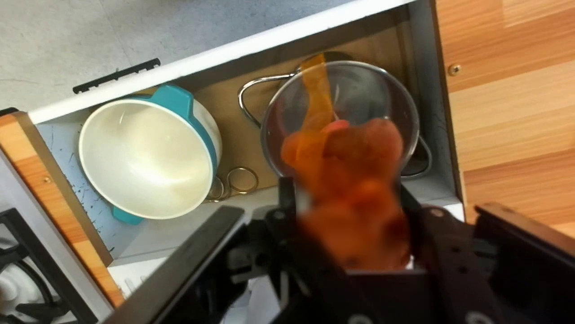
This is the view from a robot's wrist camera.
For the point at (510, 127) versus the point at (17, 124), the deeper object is the point at (17, 124).
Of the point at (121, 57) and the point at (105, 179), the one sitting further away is the point at (121, 57).
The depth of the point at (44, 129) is 0.295 metres.
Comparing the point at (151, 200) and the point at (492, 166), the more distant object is the point at (151, 200).
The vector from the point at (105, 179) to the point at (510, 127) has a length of 0.351 metres.
